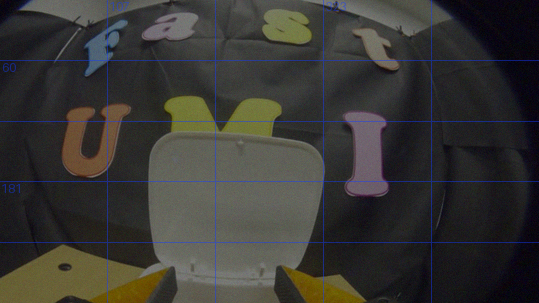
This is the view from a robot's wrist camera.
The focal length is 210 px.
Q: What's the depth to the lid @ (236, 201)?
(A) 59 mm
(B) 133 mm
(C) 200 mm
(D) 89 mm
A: (C) 200 mm
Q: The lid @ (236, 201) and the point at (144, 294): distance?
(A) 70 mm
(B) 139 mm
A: (B) 139 mm
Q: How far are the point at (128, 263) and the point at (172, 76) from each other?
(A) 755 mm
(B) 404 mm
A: (A) 755 mm
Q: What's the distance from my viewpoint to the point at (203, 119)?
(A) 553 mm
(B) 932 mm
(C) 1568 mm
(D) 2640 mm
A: (A) 553 mm
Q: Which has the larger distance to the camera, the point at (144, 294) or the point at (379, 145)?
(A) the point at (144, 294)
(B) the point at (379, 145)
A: (B) the point at (379, 145)
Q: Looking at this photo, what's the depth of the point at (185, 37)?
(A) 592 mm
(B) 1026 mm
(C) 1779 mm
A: (A) 592 mm
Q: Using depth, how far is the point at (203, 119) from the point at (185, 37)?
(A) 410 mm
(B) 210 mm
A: (A) 410 mm
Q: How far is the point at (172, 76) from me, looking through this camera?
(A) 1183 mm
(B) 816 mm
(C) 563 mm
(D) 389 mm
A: (C) 563 mm
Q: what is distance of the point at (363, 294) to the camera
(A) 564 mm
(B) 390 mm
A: (A) 564 mm
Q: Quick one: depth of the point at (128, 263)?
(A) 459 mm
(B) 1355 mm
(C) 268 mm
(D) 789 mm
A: (A) 459 mm
